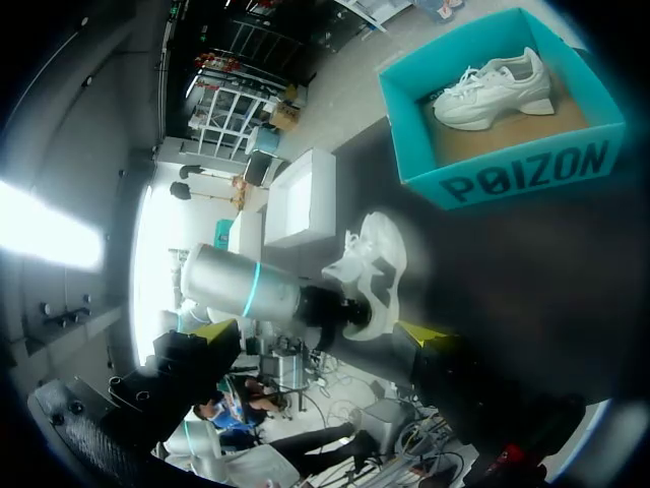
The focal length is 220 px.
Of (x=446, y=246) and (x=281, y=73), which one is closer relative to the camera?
(x=446, y=246)

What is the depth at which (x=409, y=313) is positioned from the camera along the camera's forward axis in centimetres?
41.8

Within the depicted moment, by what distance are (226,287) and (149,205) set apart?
4826 mm

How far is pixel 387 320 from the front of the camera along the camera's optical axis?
0.429 metres

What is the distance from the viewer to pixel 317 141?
2380mm

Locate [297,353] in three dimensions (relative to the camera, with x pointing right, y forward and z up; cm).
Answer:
(-21.7, 200.8, -111.2)

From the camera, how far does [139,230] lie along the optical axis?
10.678 feet

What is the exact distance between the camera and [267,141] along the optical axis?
11.293 ft

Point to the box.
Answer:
(527, 172)

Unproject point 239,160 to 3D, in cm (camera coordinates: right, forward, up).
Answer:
(-186.5, 454.5, 200.8)

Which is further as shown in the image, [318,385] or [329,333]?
[318,385]

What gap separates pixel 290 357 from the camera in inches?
76.49

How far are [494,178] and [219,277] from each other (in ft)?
1.394

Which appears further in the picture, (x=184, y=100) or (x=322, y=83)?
(x=184, y=100)

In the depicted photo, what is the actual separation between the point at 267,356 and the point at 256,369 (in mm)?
479

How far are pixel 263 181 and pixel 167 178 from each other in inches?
143.48

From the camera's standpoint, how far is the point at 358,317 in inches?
16.50

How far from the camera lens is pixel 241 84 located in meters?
2.279

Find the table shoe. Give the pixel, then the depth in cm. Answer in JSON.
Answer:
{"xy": [374, 266], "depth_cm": 43.3}
